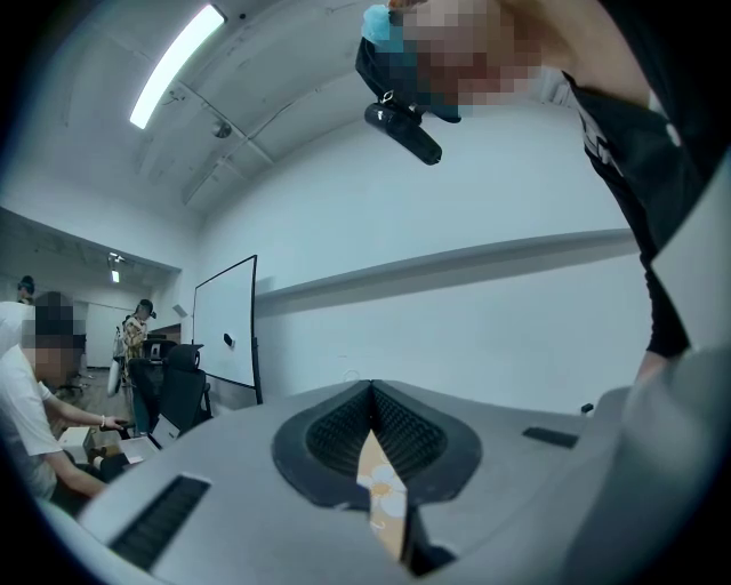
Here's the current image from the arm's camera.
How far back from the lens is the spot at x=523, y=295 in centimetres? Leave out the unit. 72.3
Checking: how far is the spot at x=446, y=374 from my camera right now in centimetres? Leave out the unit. 82.2
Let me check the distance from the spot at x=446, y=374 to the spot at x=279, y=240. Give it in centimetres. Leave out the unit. 144.5
